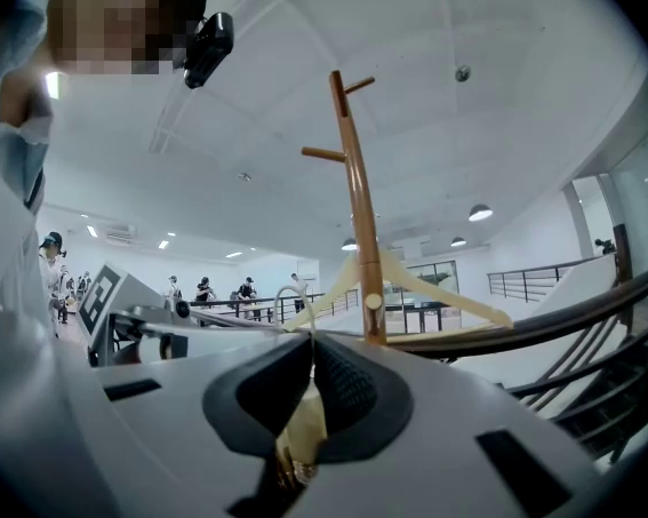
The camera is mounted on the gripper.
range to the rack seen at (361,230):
0.25 metres
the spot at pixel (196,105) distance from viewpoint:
1.43 metres
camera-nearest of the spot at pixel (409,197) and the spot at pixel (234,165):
the spot at pixel (234,165)
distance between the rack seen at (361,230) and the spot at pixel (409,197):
4.90 metres
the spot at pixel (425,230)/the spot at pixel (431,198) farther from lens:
the spot at pixel (425,230)
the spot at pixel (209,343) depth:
0.08 metres
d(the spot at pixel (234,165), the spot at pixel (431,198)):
4.91 metres
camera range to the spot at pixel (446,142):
2.52 metres
